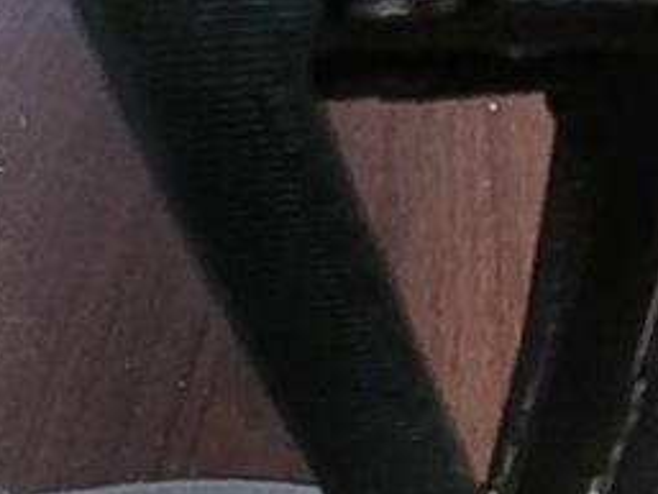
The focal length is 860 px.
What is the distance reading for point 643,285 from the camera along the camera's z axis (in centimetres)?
7.8

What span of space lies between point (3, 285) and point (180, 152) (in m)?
0.208

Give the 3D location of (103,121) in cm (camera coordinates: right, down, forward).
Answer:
(-7.5, -4.0, 27.6)

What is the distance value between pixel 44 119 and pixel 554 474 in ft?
0.809

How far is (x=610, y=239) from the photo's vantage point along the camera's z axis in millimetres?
78

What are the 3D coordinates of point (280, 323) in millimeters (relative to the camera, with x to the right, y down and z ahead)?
(-3, 5, 51)

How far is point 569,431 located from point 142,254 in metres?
0.167

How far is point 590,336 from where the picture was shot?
0.261ft

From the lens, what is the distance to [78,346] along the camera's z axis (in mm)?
213

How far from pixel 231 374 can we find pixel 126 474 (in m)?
0.033

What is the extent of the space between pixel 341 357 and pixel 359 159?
0.610 feet

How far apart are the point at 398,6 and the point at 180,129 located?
0.53 inches

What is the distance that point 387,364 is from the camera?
5.2cm

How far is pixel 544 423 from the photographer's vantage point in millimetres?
82

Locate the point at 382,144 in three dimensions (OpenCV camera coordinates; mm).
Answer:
(15, -28, 237)

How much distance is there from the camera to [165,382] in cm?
19.9

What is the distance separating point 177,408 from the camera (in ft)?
0.635

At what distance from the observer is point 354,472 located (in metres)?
0.055
